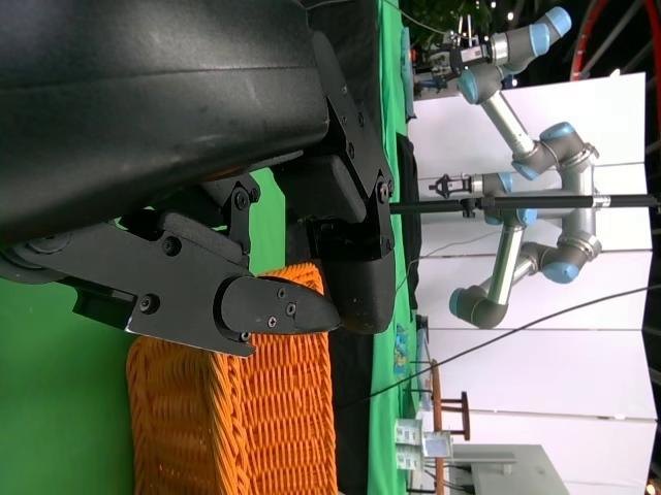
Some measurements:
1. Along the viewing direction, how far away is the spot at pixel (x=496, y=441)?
Roughly 2.075 metres.
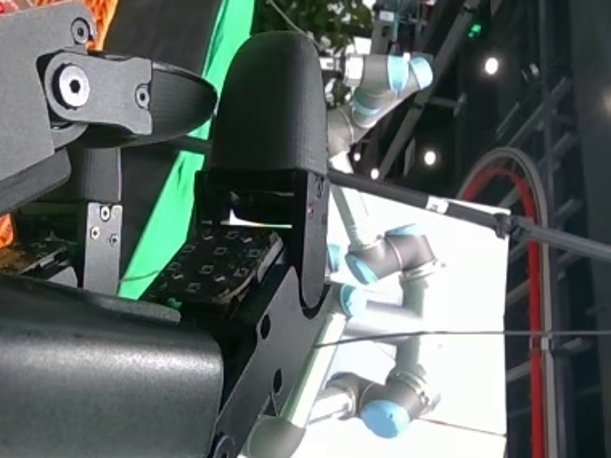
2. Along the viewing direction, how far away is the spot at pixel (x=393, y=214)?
Roughly 1.524 metres.
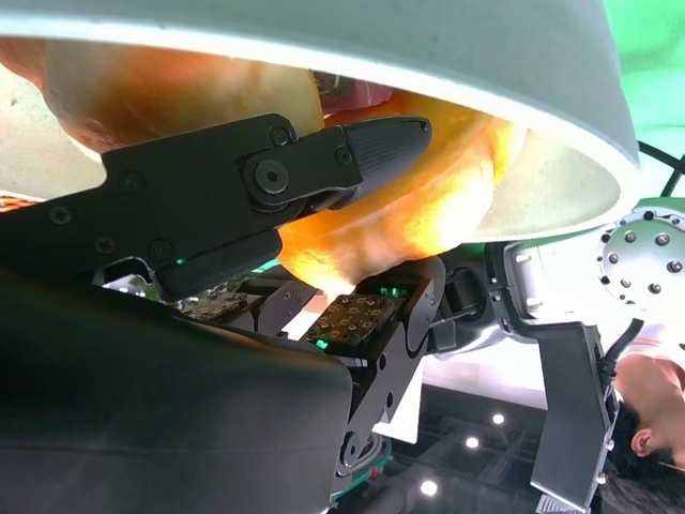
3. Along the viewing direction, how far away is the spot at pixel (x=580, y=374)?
Roughly 0.217 metres.
